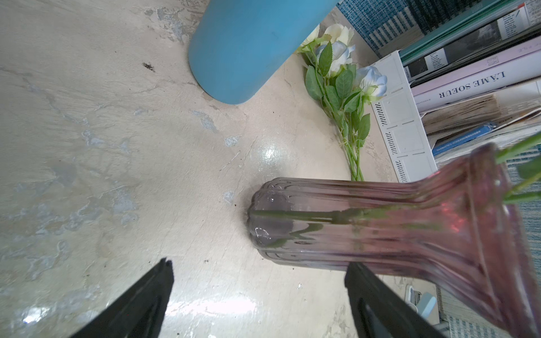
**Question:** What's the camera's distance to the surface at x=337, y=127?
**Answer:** 401 mm

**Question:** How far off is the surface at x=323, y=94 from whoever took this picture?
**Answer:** 367 mm

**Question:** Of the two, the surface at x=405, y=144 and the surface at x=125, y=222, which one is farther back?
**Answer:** the surface at x=405, y=144

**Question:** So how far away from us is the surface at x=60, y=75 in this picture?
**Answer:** 167 mm

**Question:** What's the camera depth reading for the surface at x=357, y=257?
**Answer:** 146 mm

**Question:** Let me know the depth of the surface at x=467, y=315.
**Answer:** 544 mm

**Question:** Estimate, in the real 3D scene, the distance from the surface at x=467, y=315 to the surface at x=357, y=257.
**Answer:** 737 mm

